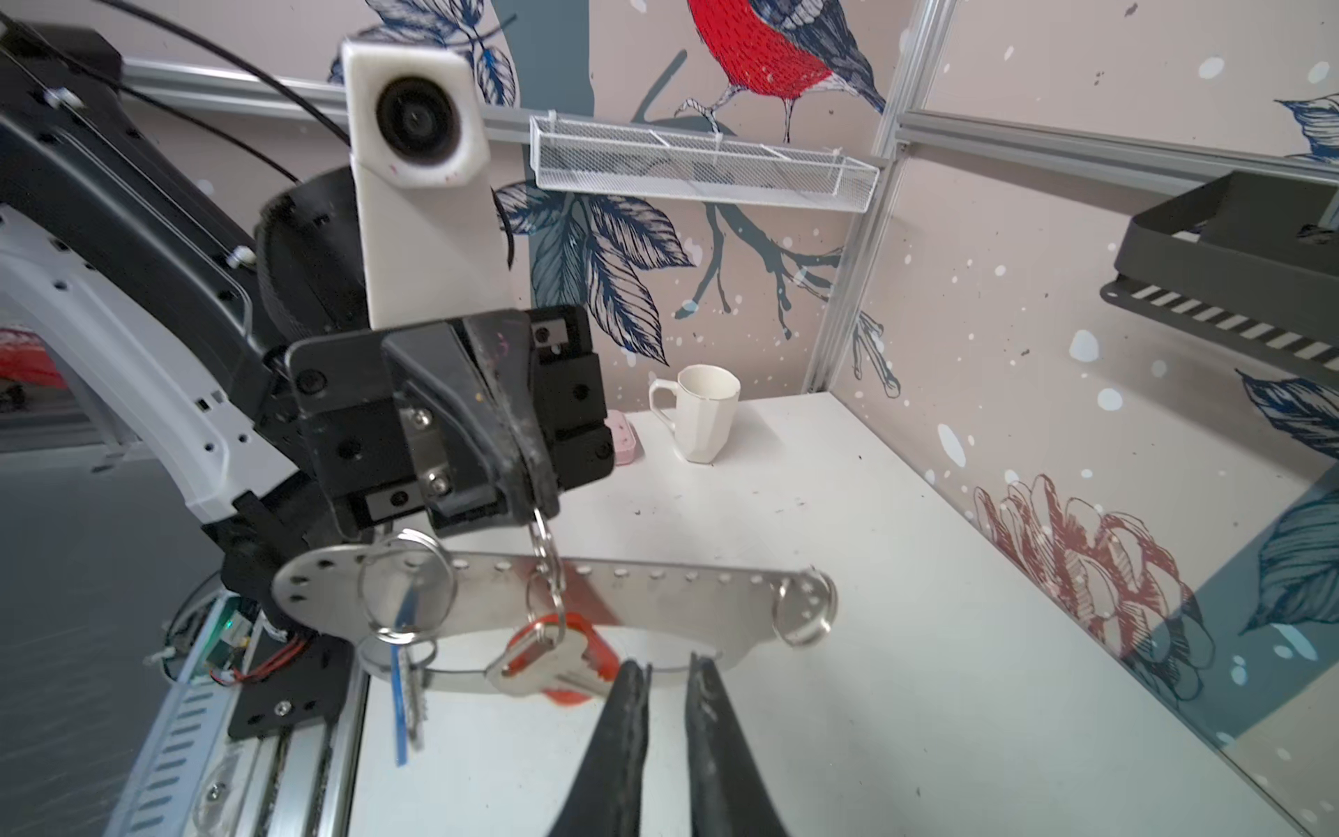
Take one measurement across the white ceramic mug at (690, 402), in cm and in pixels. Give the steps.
Real size: about 11.6 cm
Endpoints: (679, 451), (700, 365)
Size in pixels = sqrt((700 - 679)^2 + (451 - 365)^2) = 89 px
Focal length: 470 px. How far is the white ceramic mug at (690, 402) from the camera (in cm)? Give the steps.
Distance from the camera = focal length * real size / size in pixels = 470 * 11.6 / 89 = 61.3 cm
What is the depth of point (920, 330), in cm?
73.0
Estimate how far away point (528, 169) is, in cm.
59.3
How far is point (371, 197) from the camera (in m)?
0.139
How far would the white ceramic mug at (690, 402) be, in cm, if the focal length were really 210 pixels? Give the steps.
Distance from the camera = focal length * real size / size in pixels = 210 * 11.6 / 89 = 27.4 cm
